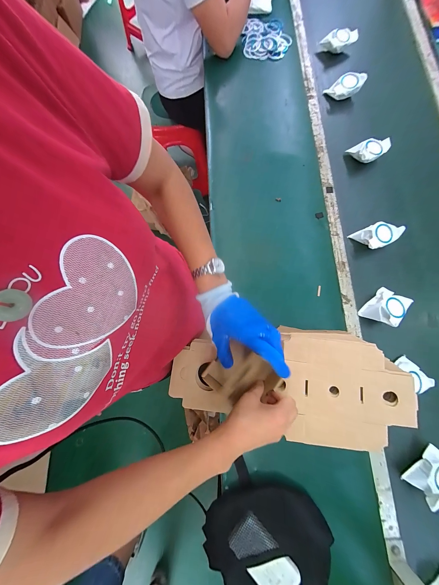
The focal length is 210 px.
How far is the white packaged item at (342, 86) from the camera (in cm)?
69.2
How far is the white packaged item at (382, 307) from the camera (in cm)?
54.7
